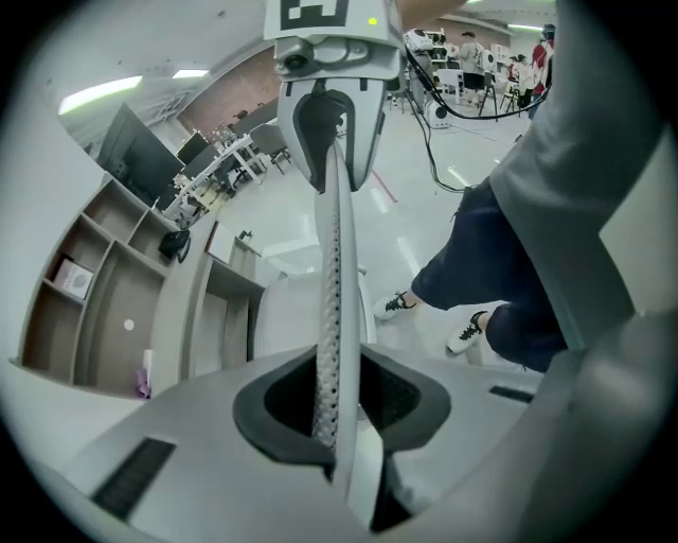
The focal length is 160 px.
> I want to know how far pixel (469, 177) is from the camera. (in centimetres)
Around 110.1 cm.
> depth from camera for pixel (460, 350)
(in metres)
Around 0.646 m.
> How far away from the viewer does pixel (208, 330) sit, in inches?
Around 30.2 in.
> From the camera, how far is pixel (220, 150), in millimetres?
Around 1788 mm.
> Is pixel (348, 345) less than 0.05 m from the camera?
Nope.
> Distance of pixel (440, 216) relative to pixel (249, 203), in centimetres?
Around 245.7 cm.
